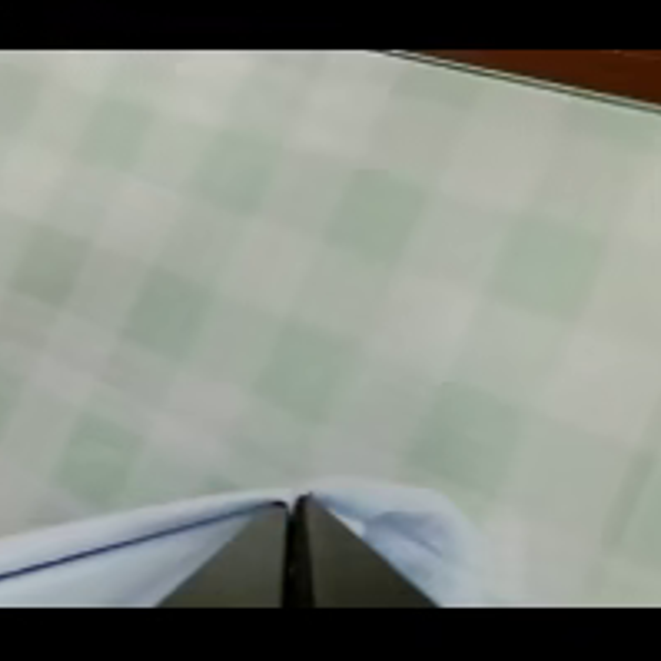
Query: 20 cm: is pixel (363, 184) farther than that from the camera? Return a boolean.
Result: true
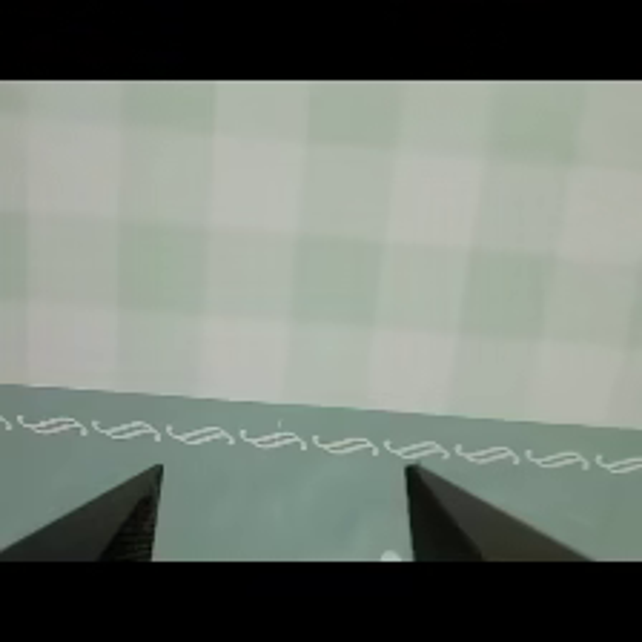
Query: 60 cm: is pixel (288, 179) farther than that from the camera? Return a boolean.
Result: false
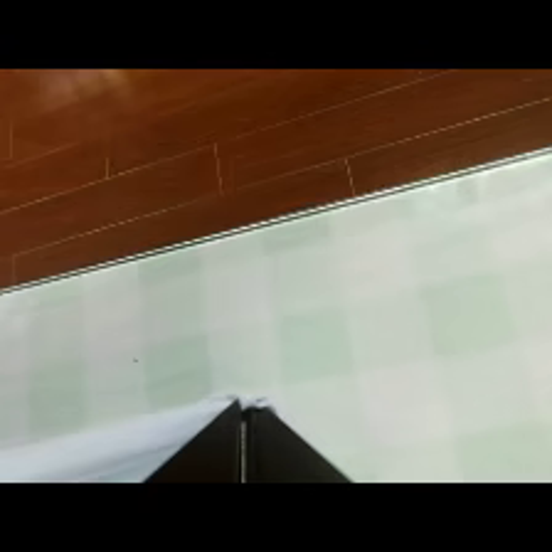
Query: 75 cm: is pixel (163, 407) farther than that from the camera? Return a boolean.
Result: false
